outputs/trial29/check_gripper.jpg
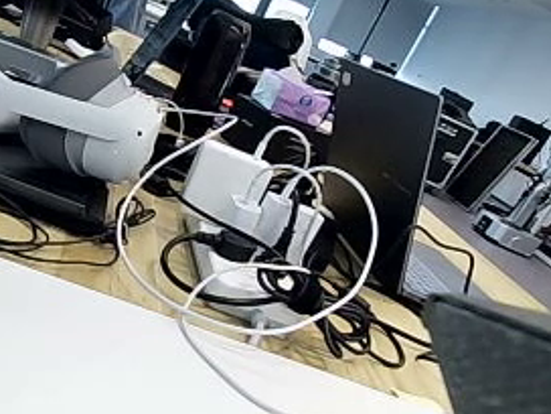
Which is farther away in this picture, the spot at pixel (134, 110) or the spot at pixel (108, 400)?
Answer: The spot at pixel (134, 110) is the farther one.
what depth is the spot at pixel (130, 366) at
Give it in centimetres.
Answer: It's roughly 38.7 centimeters from the lens.
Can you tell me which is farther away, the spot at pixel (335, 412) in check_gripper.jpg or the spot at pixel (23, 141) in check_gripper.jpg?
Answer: The spot at pixel (23, 141) in check_gripper.jpg is deeper.
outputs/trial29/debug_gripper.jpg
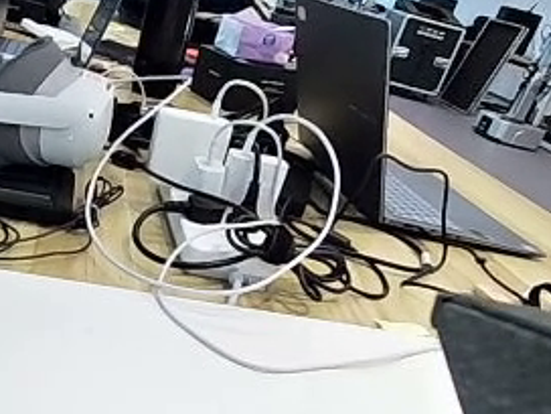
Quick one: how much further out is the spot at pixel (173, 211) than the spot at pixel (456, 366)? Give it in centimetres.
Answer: 51.3 centimeters farther.
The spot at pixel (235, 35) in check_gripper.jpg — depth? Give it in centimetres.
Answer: Roughly 113.3 centimeters.
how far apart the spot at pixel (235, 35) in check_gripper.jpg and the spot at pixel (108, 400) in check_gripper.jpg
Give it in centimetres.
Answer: approx 89.2 centimeters
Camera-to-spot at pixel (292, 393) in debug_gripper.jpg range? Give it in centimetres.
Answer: 41.3 centimeters from the camera.
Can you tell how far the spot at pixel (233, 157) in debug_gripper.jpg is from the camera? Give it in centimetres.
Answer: The spot at pixel (233, 157) in debug_gripper.jpg sits about 61.1 centimeters away.
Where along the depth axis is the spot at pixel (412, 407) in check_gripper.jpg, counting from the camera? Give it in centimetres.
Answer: Its depth is about 53.4 centimeters.
